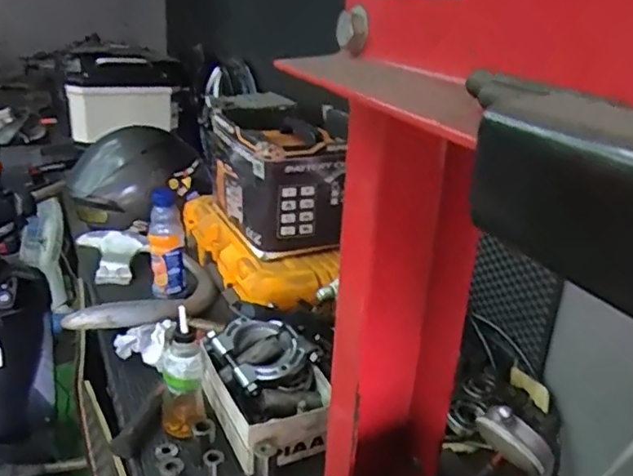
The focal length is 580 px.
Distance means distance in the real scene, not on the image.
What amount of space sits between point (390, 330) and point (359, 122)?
186 millimetres

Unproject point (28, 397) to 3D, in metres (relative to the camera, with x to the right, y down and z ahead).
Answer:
(-0.819, 0.451, 1.621)

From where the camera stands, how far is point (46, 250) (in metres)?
2.53

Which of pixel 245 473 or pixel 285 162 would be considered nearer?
pixel 245 473

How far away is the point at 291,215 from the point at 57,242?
184.4 cm

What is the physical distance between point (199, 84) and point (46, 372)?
1.03m

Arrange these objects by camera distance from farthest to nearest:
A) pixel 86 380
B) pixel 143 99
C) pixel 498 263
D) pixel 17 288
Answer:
pixel 143 99 → pixel 17 288 → pixel 86 380 → pixel 498 263

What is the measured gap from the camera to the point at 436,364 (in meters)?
0.48

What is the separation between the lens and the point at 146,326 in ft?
3.09

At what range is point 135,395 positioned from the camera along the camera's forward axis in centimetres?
93.0

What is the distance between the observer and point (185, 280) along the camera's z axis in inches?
43.68

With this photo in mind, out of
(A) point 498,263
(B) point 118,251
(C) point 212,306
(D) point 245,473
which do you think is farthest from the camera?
(B) point 118,251

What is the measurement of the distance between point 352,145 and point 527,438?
22.8 centimetres

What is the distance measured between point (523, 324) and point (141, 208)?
32.41 inches

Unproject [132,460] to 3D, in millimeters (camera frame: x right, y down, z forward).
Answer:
(-247, 298, 768)

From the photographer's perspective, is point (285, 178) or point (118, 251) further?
point (118, 251)

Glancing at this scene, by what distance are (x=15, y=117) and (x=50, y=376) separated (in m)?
0.81

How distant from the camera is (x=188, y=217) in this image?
127.1 centimetres

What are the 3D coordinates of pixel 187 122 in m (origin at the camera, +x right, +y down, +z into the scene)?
(-0.471, -0.421, 2.108)

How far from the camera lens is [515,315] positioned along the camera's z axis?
0.87 meters

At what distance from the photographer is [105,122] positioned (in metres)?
1.83

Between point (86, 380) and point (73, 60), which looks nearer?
point (86, 380)

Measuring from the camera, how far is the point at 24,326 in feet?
5.32
